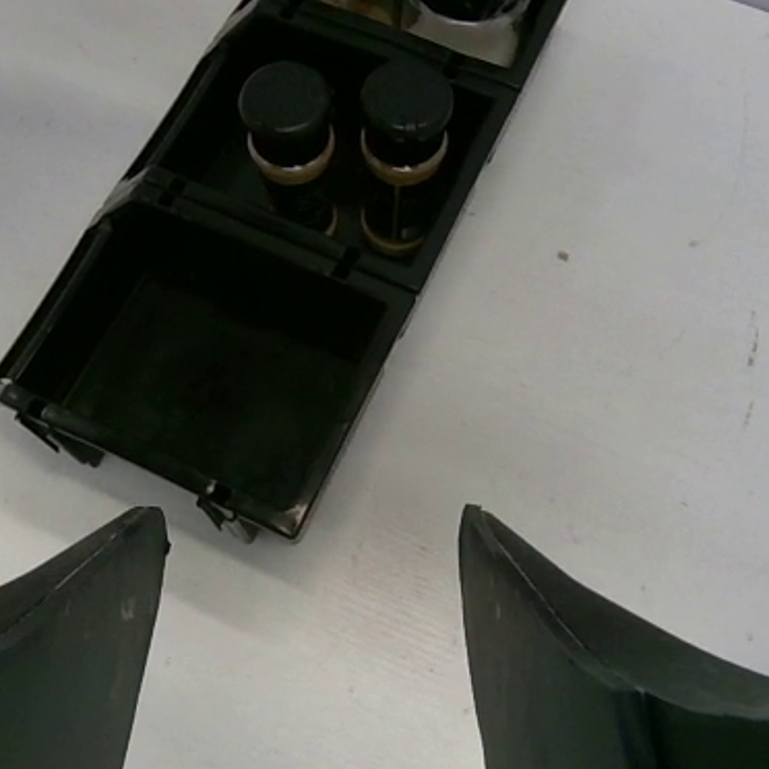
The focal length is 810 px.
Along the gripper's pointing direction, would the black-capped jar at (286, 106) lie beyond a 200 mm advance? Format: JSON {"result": true}
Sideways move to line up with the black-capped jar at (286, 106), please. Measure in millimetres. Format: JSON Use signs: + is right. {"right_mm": -21}
